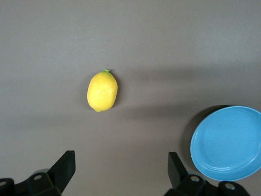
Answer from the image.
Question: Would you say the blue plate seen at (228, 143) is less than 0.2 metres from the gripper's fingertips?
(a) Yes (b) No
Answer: (b) No

